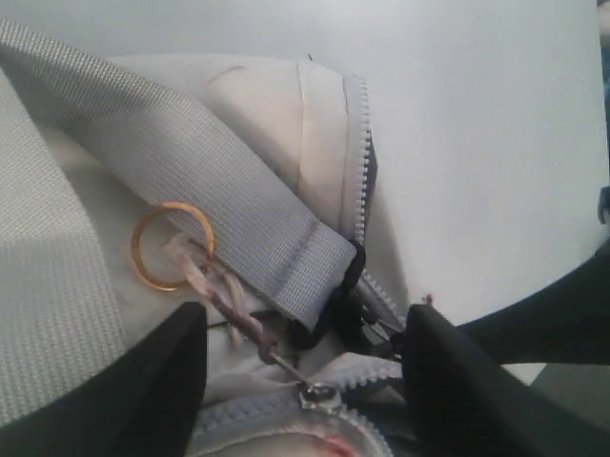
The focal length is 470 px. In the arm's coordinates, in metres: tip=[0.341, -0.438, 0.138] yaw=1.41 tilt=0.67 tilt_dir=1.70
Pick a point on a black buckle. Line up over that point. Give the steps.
Black buckle: pixel (337, 308)
Where the gripper would land: (178, 256)
Gap right in the picture ≈ 0.067 m
Gap up in the picture ≈ -0.032 m
Picture right, in the arm's axes = (cos(yaw), sin(yaw)) = (cos(1.41), sin(1.41)) = (0.160, 0.987)
Picture up, in the arm's axes = (-sin(yaw), cos(yaw)) = (-0.987, 0.160)
Move = gap right * picture right + gap up * picture up = 0.067 * (0.160, 0.987) + (-0.032) * (-0.987, 0.160) = (0.042, 0.061) m
Goal = tip + move = (0.341, -0.438) + (0.042, 0.061) = (0.383, -0.377) m
Length of the move = sqrt(0.042^2 + 0.061^2) = 0.074 m
Lined up to begin with (within 0.02 m)? 0.074 >= 0.02, so no
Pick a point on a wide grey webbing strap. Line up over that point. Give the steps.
Wide grey webbing strap: pixel (157, 138)
Where the gripper would land: (178, 256)
Gap right in the picture ≈ -0.009 m
Gap up in the picture ≈ 0.046 m
Picture right, in the arm's axes = (cos(yaw), sin(yaw)) = (cos(1.41), sin(1.41)) = (0.160, 0.987)
Picture up, in the arm's axes = (-sin(yaw), cos(yaw)) = (-0.987, 0.160)
Move = gap right * picture right + gap up * picture up = -0.009 * (0.160, 0.987) + 0.046 * (-0.987, 0.160) = (-0.047, -0.002) m
Goal = tip + move = (0.341, -0.438) + (-0.047, -0.002) = (0.294, -0.440) m
Length of the move = sqrt((-0.047)^2 + (-0.002)^2) = 0.047 m
Lined up to begin with (within 0.02 m)? 0.047 >= 0.02, so no
